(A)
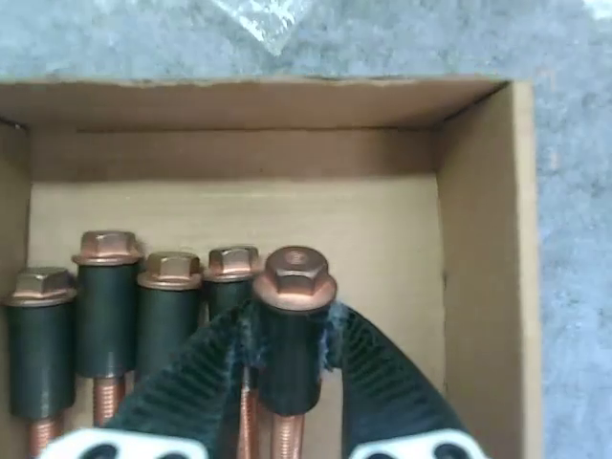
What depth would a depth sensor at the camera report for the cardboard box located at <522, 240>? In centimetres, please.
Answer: Approximately 10.3 centimeters.
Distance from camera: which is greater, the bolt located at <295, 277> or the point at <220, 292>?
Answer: The point at <220, 292>.
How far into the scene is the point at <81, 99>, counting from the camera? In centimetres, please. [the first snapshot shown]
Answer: Approximately 10.9 centimeters.
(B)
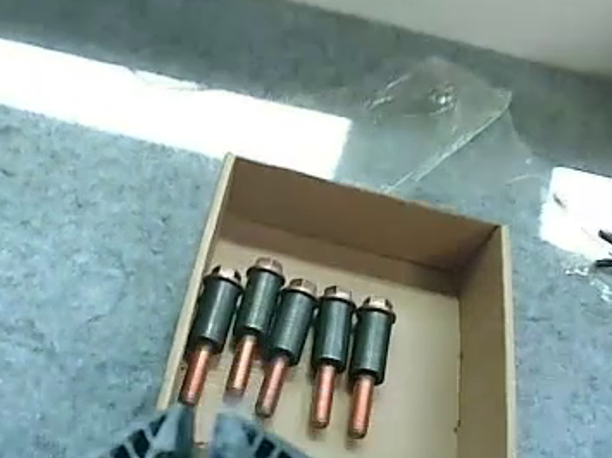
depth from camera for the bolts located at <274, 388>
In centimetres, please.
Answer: Approximately 36.3 centimeters.
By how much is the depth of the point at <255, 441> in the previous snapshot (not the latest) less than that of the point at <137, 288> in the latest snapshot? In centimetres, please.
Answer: 24.7 centimeters.
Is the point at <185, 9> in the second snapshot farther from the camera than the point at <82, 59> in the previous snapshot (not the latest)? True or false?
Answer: True.
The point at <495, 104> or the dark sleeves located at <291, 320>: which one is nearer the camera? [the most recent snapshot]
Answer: The dark sleeves located at <291, 320>.
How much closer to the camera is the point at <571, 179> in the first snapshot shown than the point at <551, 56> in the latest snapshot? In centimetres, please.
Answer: 42.5 centimeters.
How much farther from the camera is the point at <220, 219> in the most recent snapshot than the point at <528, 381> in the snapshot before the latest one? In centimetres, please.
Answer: 27.1 centimeters.
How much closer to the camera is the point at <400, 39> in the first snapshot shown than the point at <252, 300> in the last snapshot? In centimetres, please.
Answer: 22.6 centimeters.
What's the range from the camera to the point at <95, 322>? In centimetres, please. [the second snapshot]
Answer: Approximately 37.2 centimeters.
